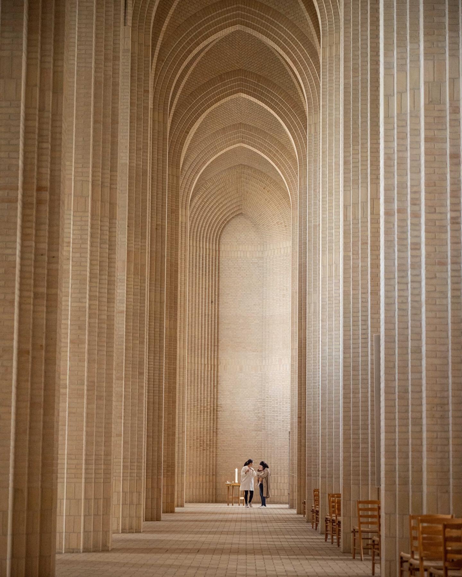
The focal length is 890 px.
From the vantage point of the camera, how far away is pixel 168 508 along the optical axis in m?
25.6

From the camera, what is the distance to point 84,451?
13469 mm

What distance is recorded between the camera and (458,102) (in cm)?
988

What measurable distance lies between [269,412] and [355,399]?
69.7 ft

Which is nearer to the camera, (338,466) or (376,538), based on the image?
(376,538)

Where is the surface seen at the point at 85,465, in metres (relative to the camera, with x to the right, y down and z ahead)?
(-2.19, 2.66, 13.45)

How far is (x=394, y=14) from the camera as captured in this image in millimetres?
10523

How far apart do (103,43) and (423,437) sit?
8876 millimetres

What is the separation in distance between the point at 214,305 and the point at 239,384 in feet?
11.1

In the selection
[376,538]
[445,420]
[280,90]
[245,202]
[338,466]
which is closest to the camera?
[445,420]

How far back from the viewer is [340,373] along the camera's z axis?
16.3 meters

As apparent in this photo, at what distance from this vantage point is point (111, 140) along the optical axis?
14.8 metres

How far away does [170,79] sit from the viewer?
81.8ft

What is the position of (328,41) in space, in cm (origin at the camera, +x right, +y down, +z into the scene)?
(220, -555, 2011)

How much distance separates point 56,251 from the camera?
10336mm

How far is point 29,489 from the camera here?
384 inches

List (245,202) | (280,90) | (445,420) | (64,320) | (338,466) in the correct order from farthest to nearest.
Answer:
(245,202), (280,90), (338,466), (64,320), (445,420)

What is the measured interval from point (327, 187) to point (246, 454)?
18.1 metres

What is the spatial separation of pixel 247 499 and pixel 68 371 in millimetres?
17386

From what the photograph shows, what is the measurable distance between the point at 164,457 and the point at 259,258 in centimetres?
1385

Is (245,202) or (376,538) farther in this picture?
(245,202)

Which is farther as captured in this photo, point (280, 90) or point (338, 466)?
point (280, 90)

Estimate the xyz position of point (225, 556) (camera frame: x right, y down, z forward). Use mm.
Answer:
(-78, 3927, 13094)
